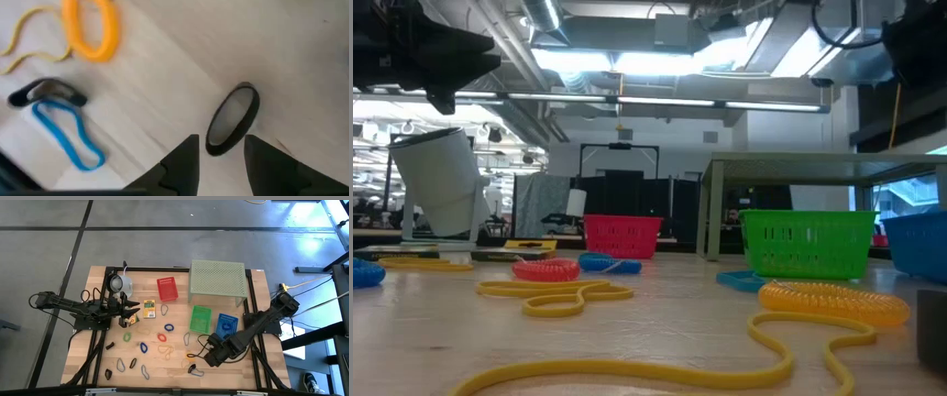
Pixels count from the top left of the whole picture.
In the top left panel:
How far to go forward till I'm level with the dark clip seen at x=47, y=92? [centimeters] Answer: approx. 7.0 cm
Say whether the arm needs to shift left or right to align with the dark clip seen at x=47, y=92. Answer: left
